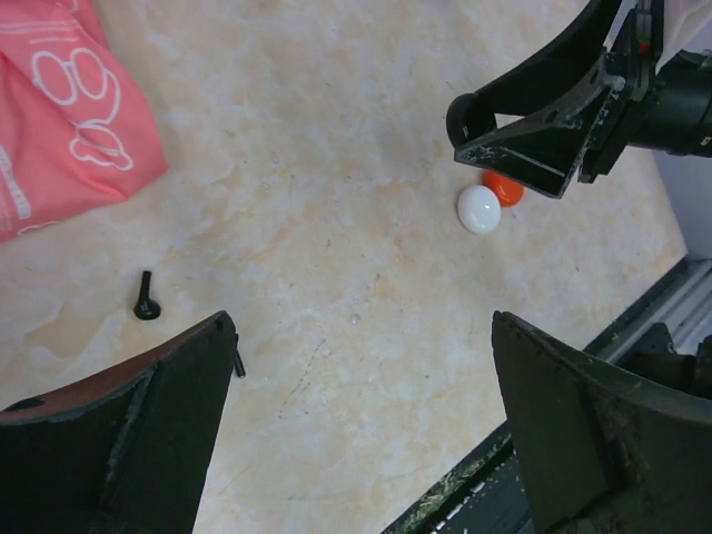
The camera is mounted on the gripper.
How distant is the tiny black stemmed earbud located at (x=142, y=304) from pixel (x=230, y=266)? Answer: 6.6 centimetres
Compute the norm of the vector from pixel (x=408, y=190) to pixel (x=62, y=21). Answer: 28.1 centimetres
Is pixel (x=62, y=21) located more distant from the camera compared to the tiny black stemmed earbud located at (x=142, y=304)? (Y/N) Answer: N
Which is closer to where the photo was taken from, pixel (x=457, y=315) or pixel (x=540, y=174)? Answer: pixel (x=540, y=174)
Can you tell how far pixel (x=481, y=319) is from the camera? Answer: 43.5 centimetres
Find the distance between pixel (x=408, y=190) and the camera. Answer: 41.2 centimetres
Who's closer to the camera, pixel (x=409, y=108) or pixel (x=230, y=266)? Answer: pixel (x=230, y=266)
